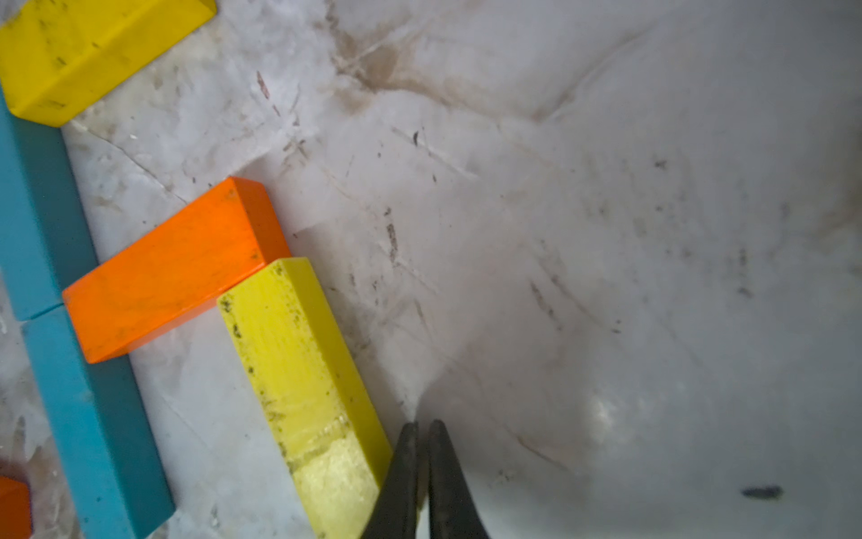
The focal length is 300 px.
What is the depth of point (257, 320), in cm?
9.3
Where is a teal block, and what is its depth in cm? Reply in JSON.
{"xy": [91, 397], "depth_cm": 11.3}
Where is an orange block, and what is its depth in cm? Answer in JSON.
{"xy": [163, 281], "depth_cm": 10.1}
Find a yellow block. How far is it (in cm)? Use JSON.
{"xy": [303, 375], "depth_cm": 9.0}
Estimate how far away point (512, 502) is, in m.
0.092
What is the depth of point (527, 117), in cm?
8.4
